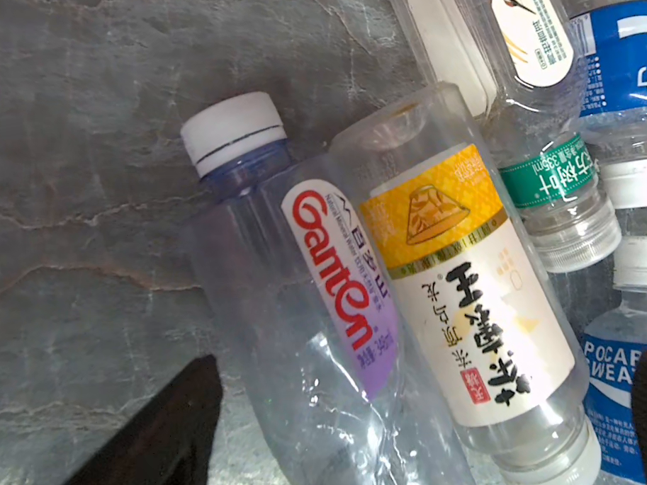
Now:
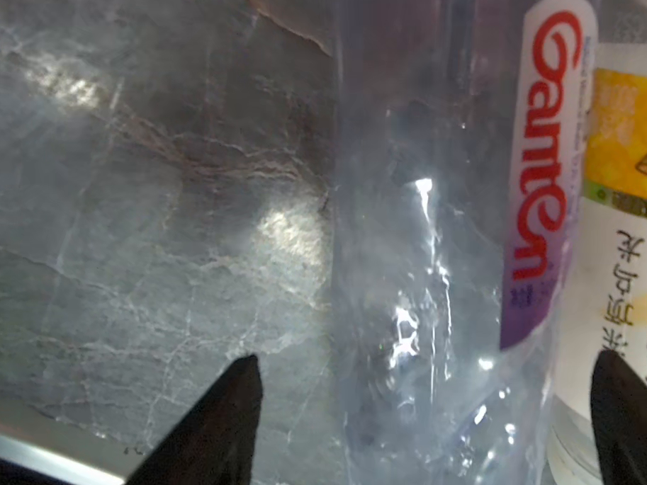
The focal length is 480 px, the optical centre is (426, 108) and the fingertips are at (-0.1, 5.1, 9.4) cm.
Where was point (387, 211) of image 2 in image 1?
[269, 361]
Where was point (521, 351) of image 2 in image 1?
[387, 394]
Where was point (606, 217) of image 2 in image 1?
[411, 282]
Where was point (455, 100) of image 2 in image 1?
[270, 270]
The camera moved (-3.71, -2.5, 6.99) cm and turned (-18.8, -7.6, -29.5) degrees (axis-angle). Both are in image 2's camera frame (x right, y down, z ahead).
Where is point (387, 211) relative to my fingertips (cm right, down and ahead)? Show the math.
Same point in image 1: (269, 361)
Lens distortion: small, but non-square pixels can throw off triangulation
Depth ≈ 9.2 cm
Right of the camera = (x − centre x) × depth / focal length = (387 − 426) × 9.2 / 480 = -0.7 cm
Down from the camera = (y − centre y) × depth / focal length = (211 − 108) × 9.2 / 480 = 2.0 cm
Offset = (right, down, depth) − fingertips = (-0.7, 2.0, 9.2) − (-0.1, 5.1, 9.4) = (-0.6, -3.1, -0.2) cm
Between the fingers? no
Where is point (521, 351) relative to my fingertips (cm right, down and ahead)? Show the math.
Same point in image 1: (387, 394)
Lens distortion: small
Corrected for the turn = (387, 394) rotated by (18.8, 7.6, 29.5) degrees = (368, 181)
Disparity in y = 181 − 351 = -170 px
Pixels from centre = 181 − 108 = 73 px
Depth = (focal length × move down − pixels from centre × move ahead) / disparity = (480 × (-2.5) − 73 × 6.99) / (-170) = (-1200 − 510.27) / (-170) = -1710.27 / (-170) = 10.1 cm
Right of the camera ≈ 2.0 cm
Down from the camera ≈ 4.8 cm
Offset = (right, down, depth) − fingertips = (2.0, 4.8, 10.1) − (-0.1, 5.1, 9.4) = (2.1, -0.3, 0.7) cm
Between the fingers? maybe
